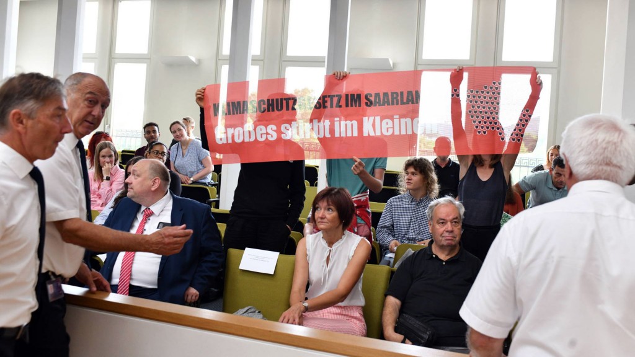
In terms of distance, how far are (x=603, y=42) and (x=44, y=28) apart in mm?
12128

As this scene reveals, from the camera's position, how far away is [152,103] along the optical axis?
472 inches

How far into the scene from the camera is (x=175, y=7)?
11.8 metres

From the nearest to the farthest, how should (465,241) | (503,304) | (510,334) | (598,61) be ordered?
(503,304) → (510,334) → (465,241) → (598,61)

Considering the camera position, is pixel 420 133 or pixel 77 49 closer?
pixel 420 133

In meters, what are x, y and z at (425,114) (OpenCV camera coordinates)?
(0.73, -0.44, 3.62)

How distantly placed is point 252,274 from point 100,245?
1.33 meters

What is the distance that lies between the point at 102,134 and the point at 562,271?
534cm

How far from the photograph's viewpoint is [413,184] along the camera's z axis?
413 centimetres

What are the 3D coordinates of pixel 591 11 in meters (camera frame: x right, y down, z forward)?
(4.97, -3.03, 9.66)

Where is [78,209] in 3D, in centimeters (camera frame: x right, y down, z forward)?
(-79, 10, 177)

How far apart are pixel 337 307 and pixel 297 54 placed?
29.6 feet

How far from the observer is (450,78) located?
354 cm

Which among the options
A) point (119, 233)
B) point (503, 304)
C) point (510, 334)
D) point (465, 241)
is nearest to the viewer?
point (503, 304)

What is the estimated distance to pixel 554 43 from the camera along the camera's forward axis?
9844 mm

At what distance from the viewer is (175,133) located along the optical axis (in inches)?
257

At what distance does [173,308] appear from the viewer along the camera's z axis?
1.90 metres

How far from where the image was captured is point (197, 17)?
11.6 meters

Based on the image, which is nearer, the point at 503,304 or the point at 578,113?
the point at 503,304

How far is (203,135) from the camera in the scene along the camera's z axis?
3.99m

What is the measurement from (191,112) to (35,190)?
10.5 metres

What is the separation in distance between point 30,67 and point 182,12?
427 cm

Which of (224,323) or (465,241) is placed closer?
(224,323)
